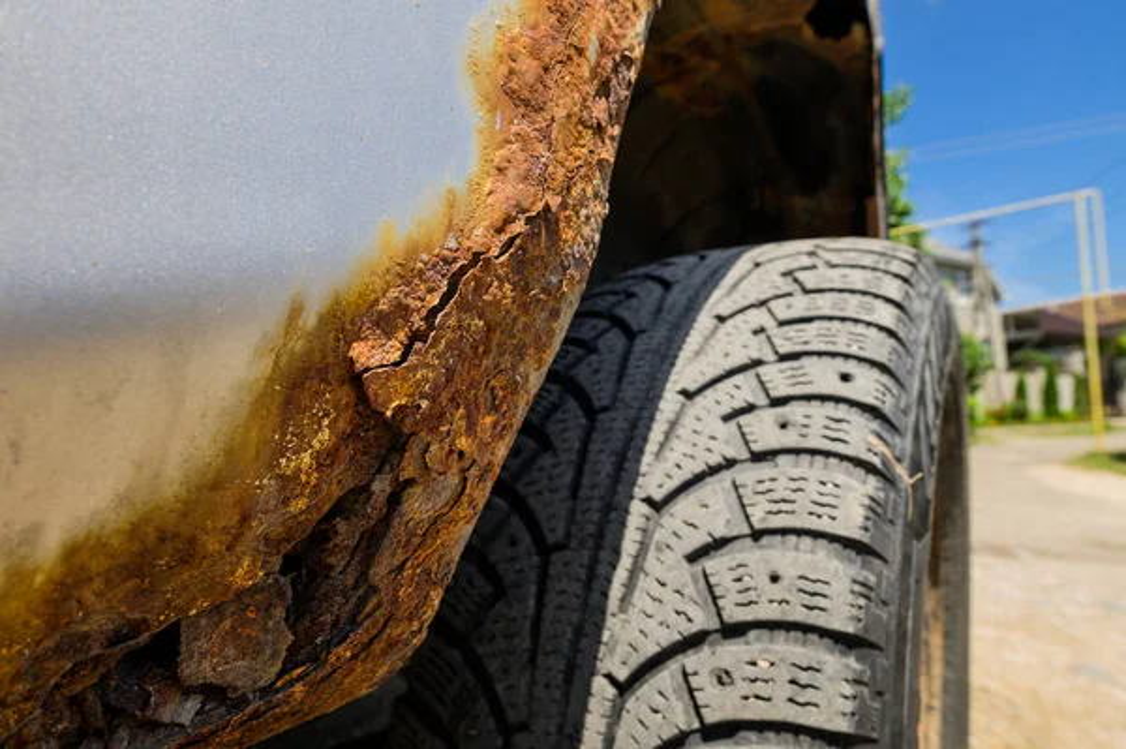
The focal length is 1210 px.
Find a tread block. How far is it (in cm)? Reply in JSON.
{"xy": [800, 588], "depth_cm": 29.1}
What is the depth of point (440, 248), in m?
0.282
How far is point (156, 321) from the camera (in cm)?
27.8
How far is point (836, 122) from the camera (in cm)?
31.4
